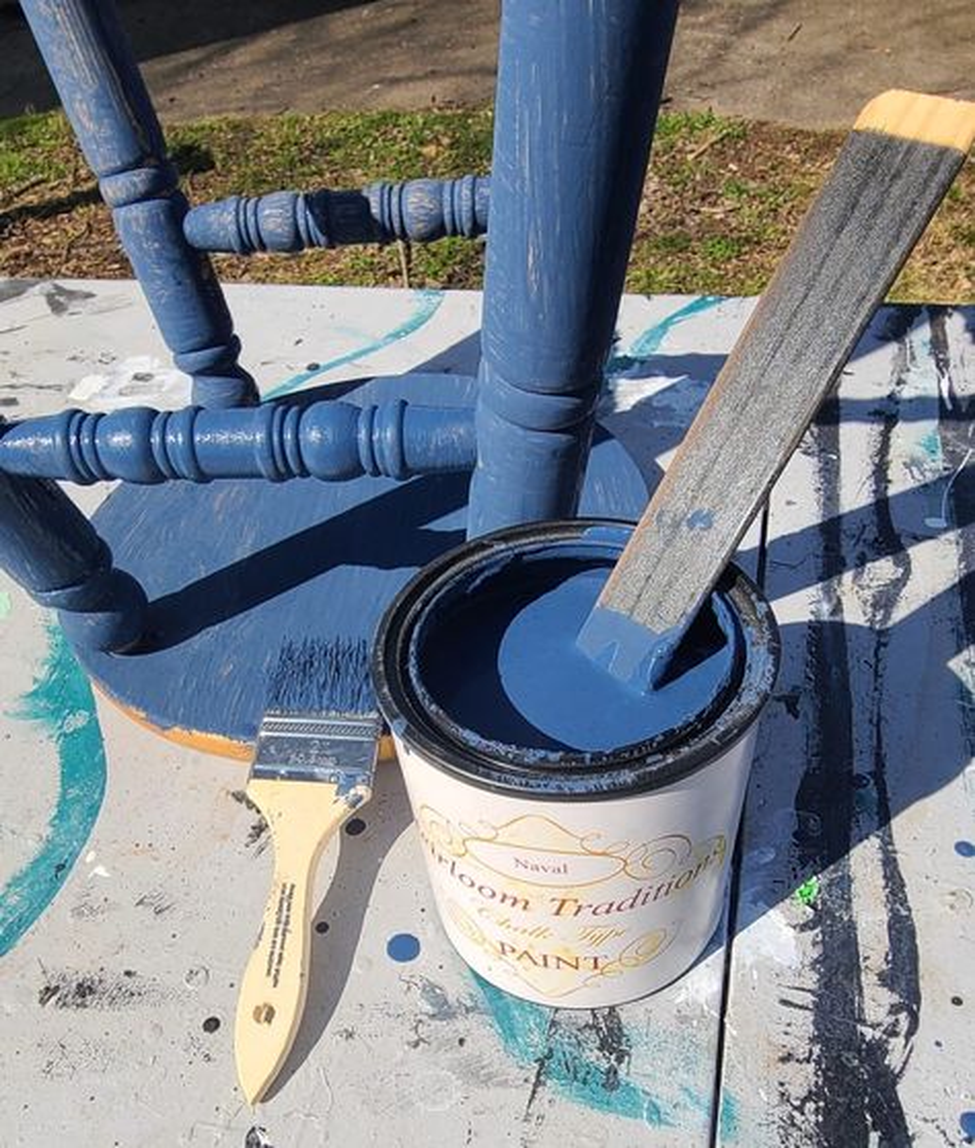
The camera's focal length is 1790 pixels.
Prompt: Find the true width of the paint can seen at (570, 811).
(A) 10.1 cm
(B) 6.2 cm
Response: A

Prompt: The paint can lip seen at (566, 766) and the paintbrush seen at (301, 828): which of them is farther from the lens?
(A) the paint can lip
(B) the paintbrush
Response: B

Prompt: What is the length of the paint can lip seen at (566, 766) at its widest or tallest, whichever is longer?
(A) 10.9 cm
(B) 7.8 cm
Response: A

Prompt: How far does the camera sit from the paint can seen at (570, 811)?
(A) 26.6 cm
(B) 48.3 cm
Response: B

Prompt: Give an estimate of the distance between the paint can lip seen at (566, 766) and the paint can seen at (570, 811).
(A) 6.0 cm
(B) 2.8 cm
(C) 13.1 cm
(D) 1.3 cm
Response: D

